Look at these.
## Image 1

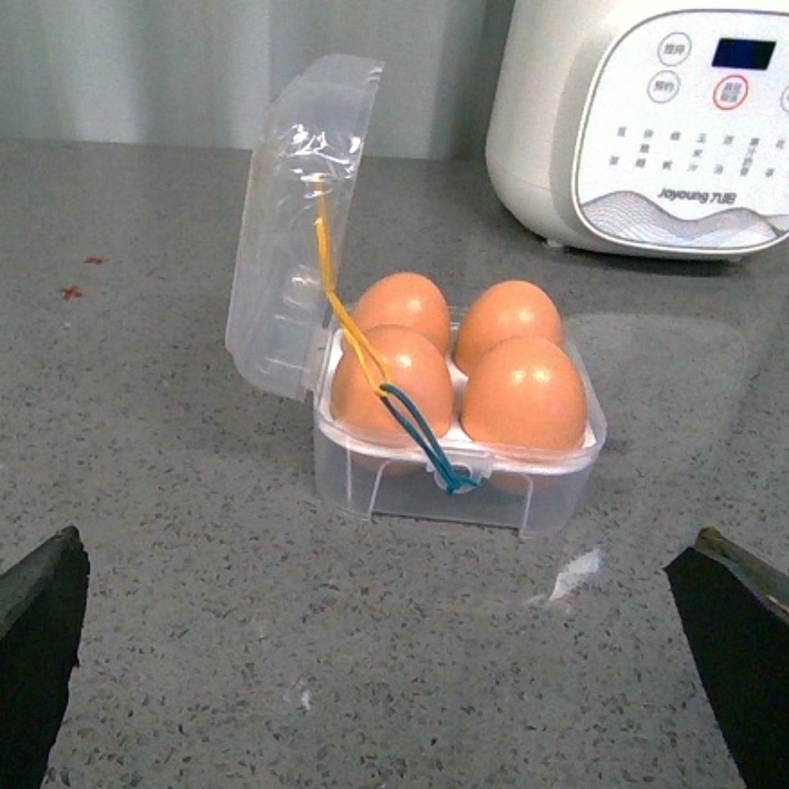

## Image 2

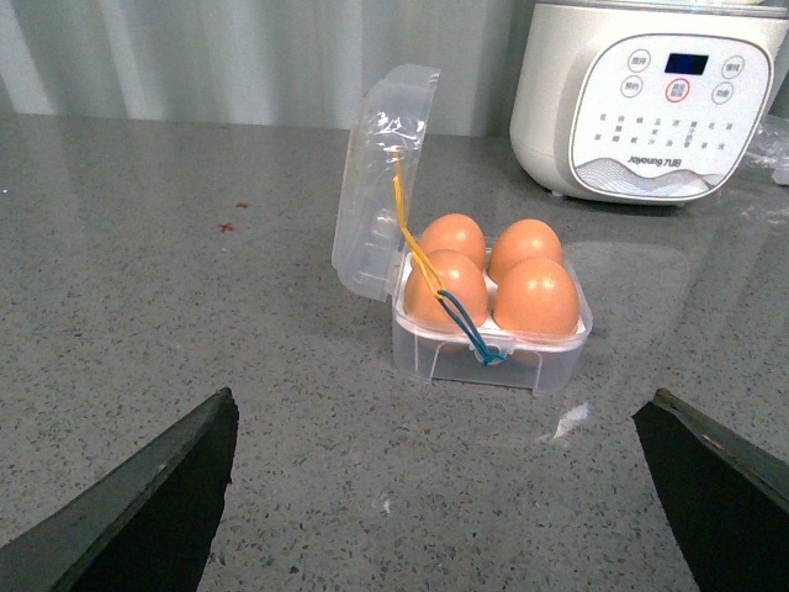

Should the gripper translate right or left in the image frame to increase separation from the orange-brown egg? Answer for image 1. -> left
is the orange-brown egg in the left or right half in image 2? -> right
